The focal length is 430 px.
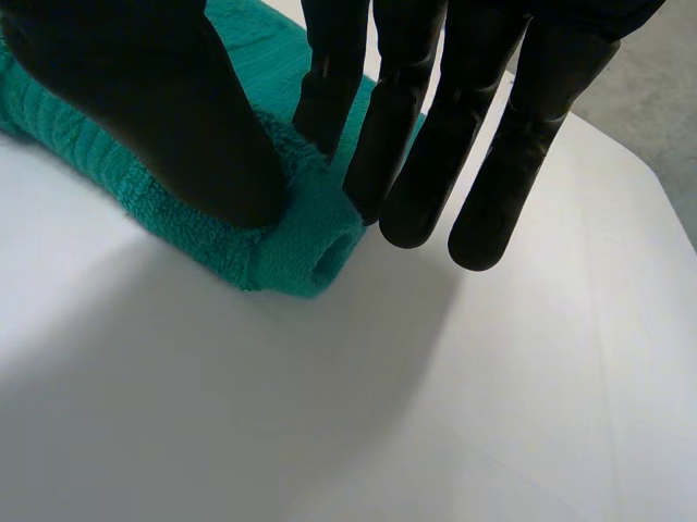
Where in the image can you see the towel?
(295,233)

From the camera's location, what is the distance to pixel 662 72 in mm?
494

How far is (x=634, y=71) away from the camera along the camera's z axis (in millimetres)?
504

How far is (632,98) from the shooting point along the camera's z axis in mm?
519

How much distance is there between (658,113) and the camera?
1.696 ft
